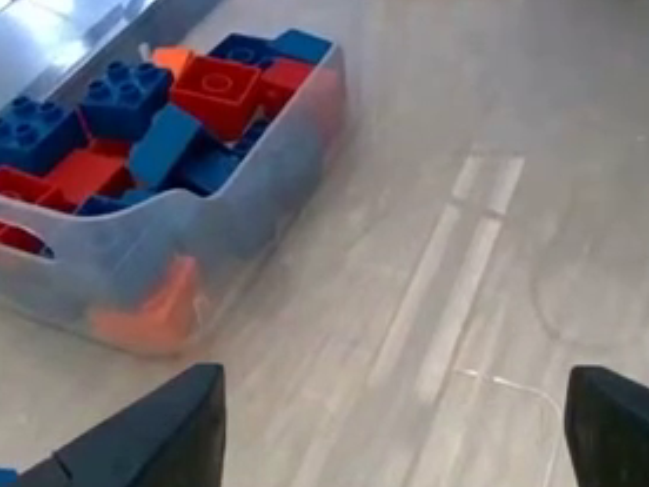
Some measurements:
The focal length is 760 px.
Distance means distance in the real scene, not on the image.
What's the length of the vector from the point at (365,147) to the point at (161,372)?
Answer: 14.9 cm
Guess how far the point at (165,429) is from the lens.
Answer: 8.3 cm
Could you estimate how far the point at (212,135) is from the camera?
Answer: 31.7 cm
From where this photo was taken, how far away is the point at (161,372)?
Answer: 28.3 cm
Work out how far the point at (165,429) is from the point at (212,135).
Answer: 24.5 cm
Tell me the distance between the camera and the point at (43,147).
Answer: 31.9 cm
